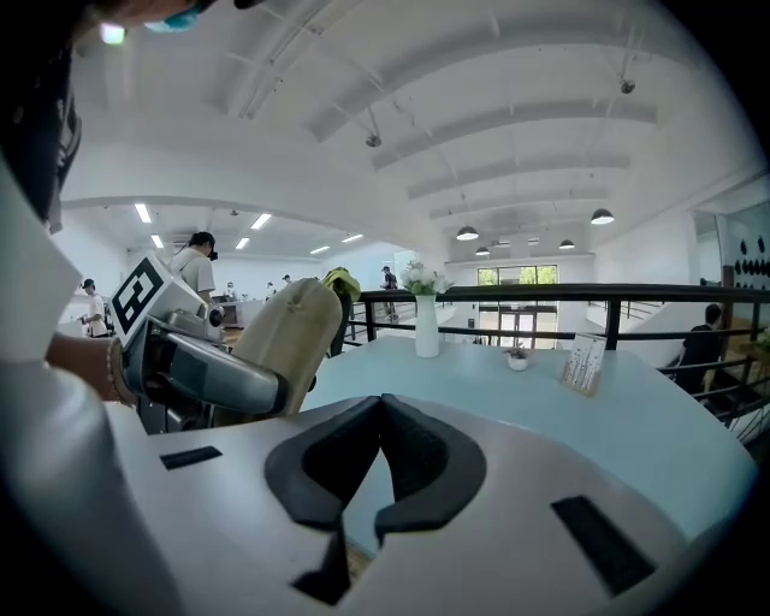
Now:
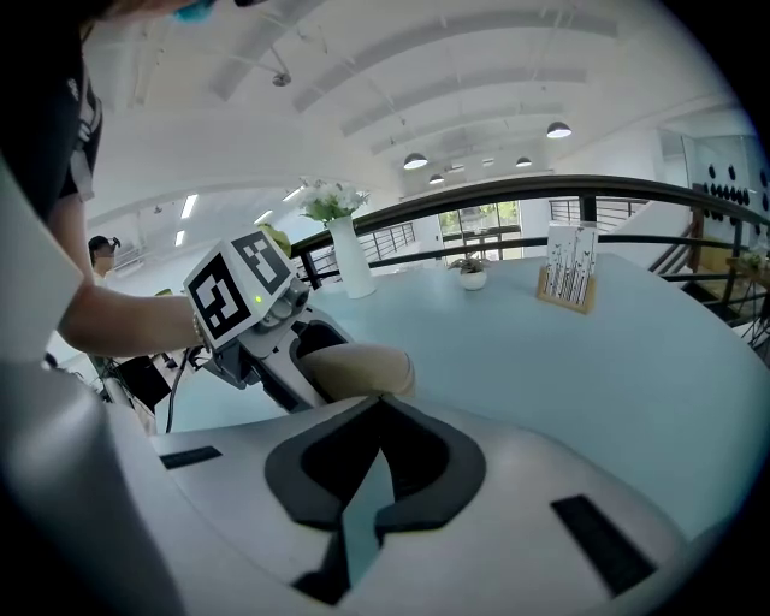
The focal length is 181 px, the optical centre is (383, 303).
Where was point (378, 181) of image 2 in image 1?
[431, 244]
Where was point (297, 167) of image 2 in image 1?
[364, 218]
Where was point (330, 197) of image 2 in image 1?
[429, 281]
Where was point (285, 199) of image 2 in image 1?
[344, 240]
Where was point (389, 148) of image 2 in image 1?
[445, 216]
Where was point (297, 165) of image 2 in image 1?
[365, 216]
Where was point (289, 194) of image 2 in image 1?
[349, 237]
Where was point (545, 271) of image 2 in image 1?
[568, 365]
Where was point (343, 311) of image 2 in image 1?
[415, 365]
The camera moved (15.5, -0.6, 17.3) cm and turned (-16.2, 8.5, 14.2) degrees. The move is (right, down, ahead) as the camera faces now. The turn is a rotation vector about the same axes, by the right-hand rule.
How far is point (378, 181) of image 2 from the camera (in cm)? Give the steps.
Match in image 1: (431, 244)
Lens distortion: too large to triangulate
Depth ≈ 509.6 cm
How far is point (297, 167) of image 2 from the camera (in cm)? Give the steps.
Match in image 1: (364, 218)
Lens distortion: too large to triangulate
Depth ≈ 279.0 cm
